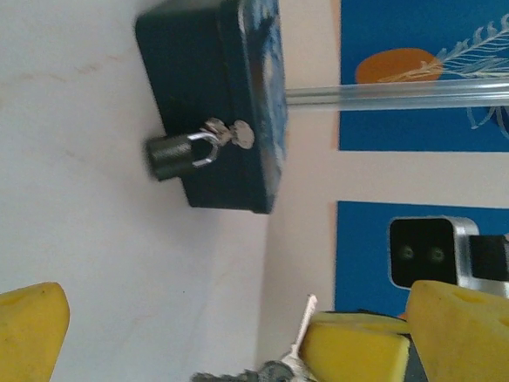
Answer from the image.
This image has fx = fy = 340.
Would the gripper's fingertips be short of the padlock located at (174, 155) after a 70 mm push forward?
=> Yes.
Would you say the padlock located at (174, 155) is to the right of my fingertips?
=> No.
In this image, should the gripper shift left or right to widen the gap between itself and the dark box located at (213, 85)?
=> Right.
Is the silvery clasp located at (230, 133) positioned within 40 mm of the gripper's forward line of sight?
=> Yes.
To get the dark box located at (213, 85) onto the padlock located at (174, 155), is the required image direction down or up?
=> Down.
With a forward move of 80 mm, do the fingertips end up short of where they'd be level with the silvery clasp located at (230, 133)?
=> Yes.
